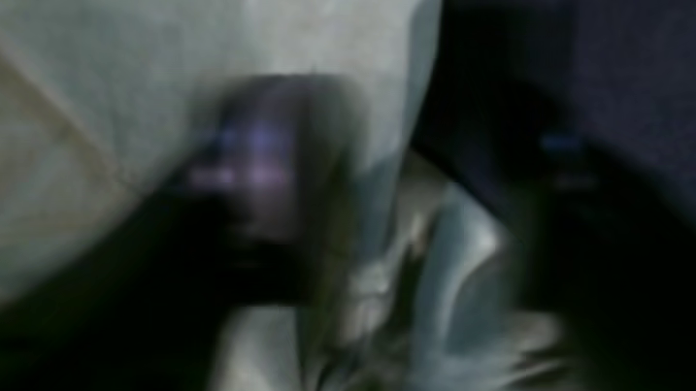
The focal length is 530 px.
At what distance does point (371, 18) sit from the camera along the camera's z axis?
0.114 m

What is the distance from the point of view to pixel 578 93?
133 millimetres

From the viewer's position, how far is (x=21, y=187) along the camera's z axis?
0.486ft

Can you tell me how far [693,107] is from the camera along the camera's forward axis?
0.131 metres

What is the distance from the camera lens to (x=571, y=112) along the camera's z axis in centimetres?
13.5

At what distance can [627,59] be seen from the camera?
0.128 metres

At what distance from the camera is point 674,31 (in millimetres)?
124

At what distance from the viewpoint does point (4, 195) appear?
0.490 feet

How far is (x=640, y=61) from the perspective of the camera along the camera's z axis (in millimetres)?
128
